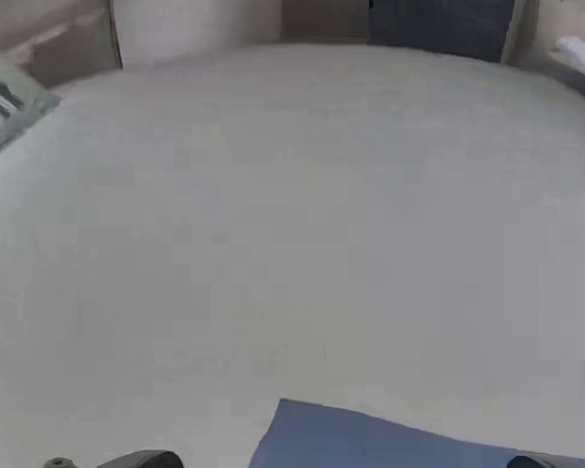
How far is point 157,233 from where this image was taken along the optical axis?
0.272 m

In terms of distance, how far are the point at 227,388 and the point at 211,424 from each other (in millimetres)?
22

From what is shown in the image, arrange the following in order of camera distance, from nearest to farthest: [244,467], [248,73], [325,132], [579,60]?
[244,467] → [325,132] → [248,73] → [579,60]

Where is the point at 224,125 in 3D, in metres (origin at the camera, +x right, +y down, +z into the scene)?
(-0.089, -0.141, 0.430)

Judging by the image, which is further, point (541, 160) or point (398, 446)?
point (541, 160)

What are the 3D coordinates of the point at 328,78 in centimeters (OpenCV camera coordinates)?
(5.6, -28.3, 58.3)

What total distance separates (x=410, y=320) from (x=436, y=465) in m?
0.089

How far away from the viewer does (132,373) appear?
0.178 metres

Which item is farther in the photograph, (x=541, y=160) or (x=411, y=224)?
(x=541, y=160)

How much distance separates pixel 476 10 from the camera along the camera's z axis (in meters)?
2.001

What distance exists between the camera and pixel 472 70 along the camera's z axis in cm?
73.1

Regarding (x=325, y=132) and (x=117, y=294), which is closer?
(x=117, y=294)

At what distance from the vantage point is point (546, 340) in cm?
17.3

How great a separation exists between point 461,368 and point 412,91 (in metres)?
0.501

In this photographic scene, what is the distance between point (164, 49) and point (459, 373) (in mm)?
2533

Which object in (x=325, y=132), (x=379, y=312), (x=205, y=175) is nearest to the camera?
(x=379, y=312)

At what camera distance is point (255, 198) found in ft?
0.977

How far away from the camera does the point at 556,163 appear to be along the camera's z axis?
368mm

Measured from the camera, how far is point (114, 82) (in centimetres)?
71.5

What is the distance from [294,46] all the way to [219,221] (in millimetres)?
745

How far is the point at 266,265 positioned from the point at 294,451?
128 mm

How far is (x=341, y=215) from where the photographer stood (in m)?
0.275

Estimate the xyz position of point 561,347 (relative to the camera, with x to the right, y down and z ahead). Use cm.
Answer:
(17.5, 6.8, 16.8)
